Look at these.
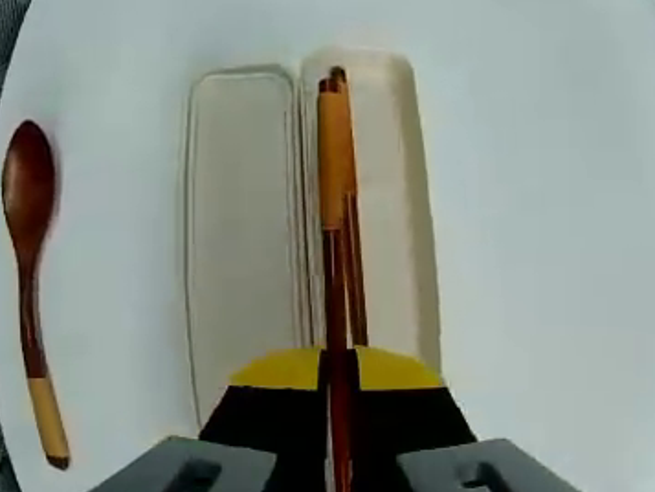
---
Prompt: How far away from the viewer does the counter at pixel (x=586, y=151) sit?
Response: 193 mm

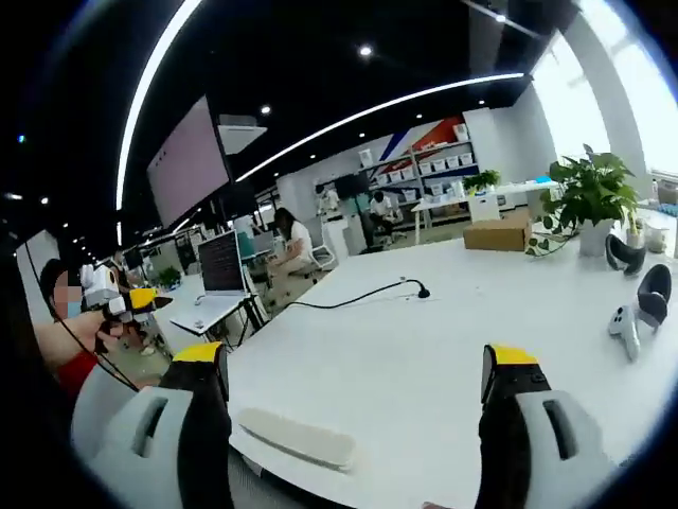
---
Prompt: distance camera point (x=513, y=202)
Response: 3597 mm

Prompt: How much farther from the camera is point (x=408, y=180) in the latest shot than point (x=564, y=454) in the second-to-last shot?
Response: 5182 mm

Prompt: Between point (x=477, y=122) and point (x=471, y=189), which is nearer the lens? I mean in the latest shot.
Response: point (x=471, y=189)

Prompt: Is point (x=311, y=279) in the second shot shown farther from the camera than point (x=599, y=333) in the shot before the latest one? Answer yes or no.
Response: yes

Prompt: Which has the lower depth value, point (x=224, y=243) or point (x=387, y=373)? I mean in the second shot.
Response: point (x=387, y=373)

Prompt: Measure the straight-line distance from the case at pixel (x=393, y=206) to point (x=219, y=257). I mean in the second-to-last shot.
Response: 81 mm

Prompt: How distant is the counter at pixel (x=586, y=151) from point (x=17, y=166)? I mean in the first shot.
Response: 318 mm

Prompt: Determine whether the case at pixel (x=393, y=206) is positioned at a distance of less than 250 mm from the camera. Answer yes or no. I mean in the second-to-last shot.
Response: yes

